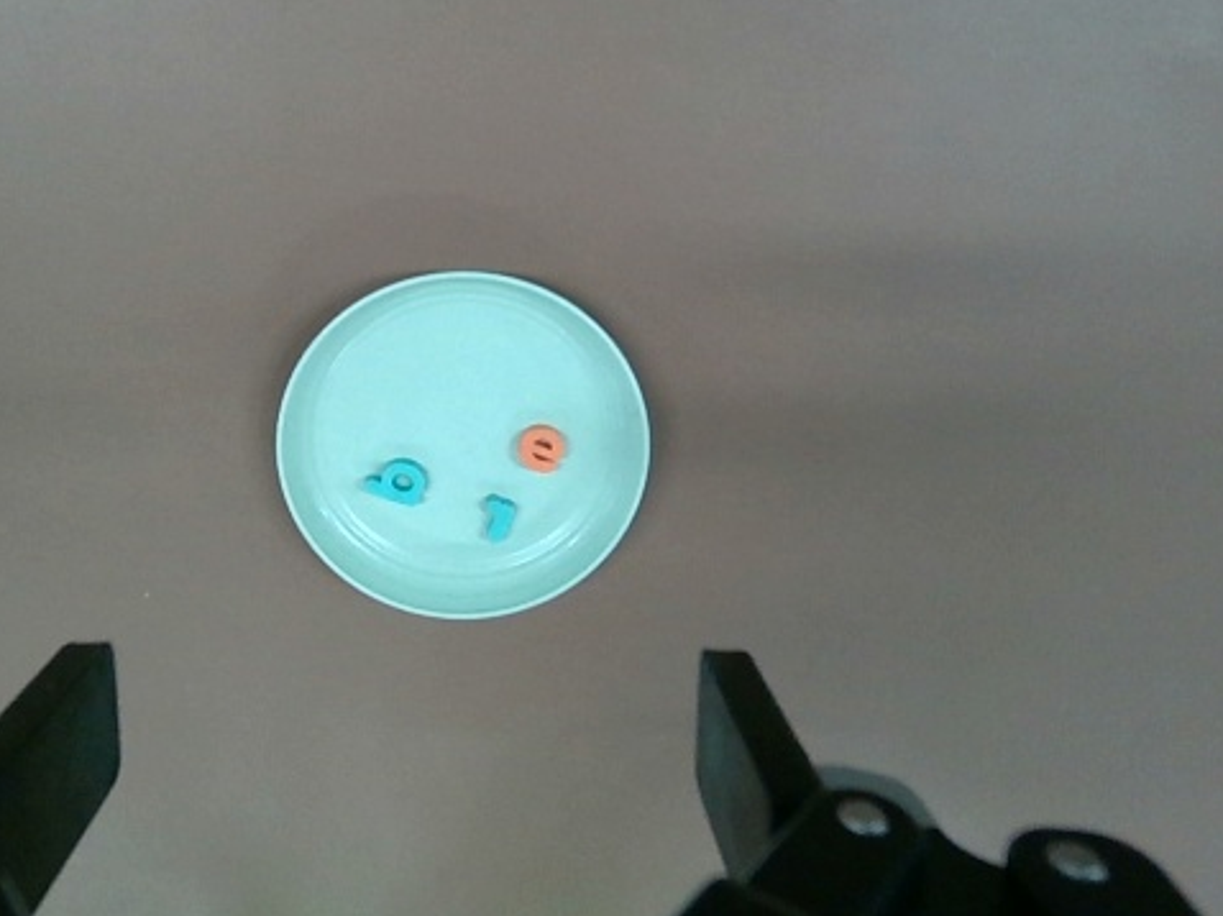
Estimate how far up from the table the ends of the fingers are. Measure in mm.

about 370 mm

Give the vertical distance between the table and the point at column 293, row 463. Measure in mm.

about 17 mm

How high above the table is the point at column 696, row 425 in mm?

about 0 mm

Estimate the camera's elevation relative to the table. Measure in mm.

about 514 mm

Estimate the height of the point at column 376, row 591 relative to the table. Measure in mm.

about 19 mm

